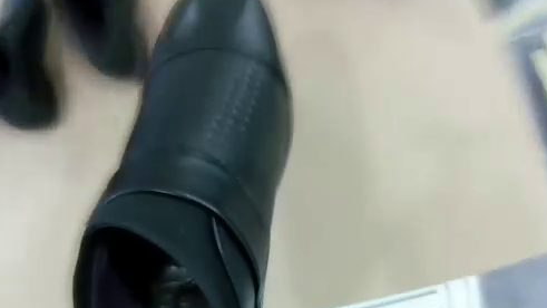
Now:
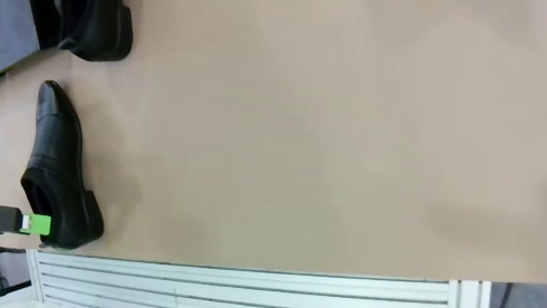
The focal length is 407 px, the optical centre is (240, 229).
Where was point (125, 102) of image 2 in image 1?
[67, 172]
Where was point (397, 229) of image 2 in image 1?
[398, 245]
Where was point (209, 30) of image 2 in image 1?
hidden
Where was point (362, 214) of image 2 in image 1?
[361, 240]
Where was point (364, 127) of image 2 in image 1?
[346, 151]
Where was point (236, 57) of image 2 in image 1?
hidden
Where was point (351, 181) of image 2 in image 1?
[343, 208]
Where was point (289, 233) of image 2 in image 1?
[285, 279]
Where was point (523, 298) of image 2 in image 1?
hidden
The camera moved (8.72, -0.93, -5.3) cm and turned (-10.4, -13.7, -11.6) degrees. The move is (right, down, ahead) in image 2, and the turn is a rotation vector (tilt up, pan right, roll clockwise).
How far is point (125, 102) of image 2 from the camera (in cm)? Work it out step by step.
Match in image 1: (67, 172)
Lens distortion: too large to triangulate
Estimated depth ≈ 53.5 cm
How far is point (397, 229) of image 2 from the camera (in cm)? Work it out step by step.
Match in image 1: (398, 245)
Lens distortion: too large to triangulate
Estimated depth ≈ 39.2 cm
